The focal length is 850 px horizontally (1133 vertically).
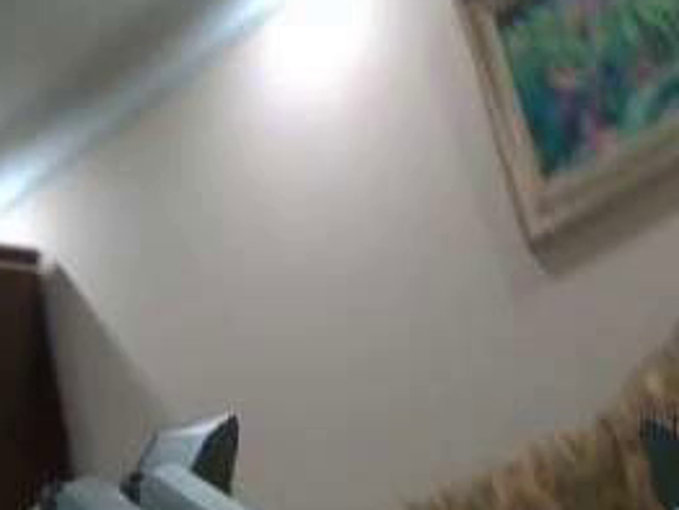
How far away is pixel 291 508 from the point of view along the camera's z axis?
271.3cm

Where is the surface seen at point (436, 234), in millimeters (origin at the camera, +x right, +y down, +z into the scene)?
(311, -53, 2670)

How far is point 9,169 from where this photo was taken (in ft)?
11.48

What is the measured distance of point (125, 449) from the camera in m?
3.02

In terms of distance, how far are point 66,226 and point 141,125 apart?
445mm

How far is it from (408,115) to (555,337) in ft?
2.36

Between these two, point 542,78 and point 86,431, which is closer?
point 542,78

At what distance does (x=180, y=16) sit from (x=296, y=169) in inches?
26.30

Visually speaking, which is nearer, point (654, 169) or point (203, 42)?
point (654, 169)

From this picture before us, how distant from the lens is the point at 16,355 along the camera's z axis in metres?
3.14

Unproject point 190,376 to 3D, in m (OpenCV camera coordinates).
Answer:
(-0.520, 0.316, 3.045)

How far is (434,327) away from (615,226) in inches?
23.83

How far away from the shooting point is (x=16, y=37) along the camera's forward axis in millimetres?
3049

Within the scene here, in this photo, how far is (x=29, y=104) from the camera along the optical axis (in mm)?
3392

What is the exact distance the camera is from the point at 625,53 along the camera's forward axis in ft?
8.02

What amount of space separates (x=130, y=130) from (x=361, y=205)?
1010mm

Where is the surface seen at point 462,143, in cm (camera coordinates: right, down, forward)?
(39.3, -26.8, 264.9)

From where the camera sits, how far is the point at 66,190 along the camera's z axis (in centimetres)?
338.1

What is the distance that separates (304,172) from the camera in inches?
114.10

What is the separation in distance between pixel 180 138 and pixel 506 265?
50.82 inches
